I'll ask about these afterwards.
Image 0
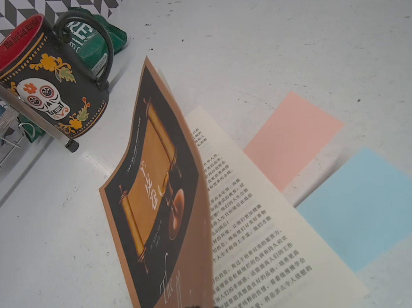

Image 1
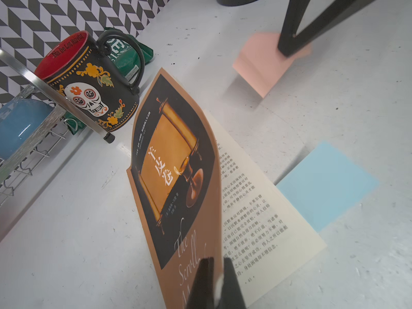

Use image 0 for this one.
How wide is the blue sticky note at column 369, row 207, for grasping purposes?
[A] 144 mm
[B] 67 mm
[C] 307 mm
B
